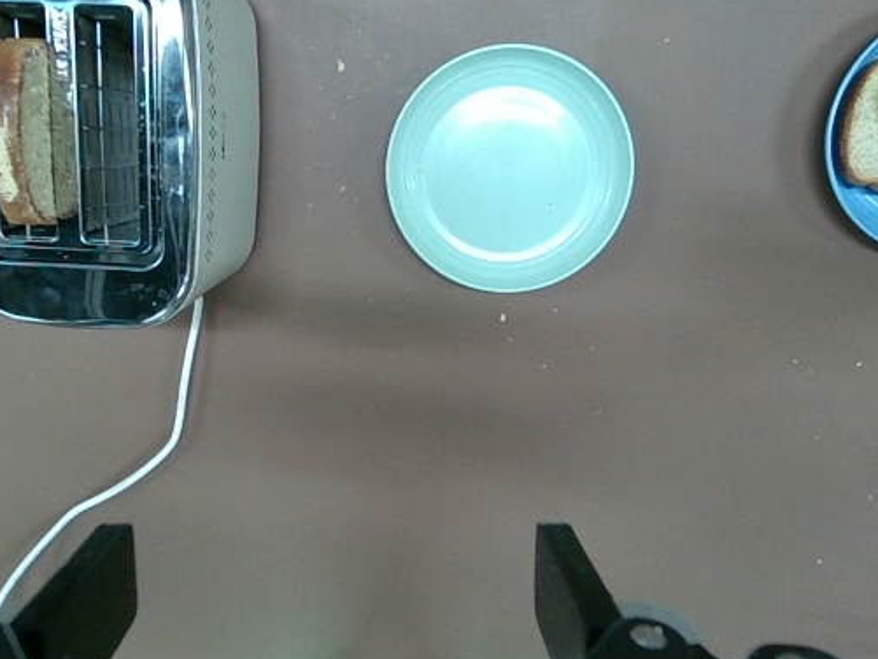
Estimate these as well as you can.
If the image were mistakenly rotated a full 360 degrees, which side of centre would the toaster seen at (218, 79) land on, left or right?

Left.

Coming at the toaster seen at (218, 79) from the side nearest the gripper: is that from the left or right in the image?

Right.

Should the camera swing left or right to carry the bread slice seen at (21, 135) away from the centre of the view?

Right.

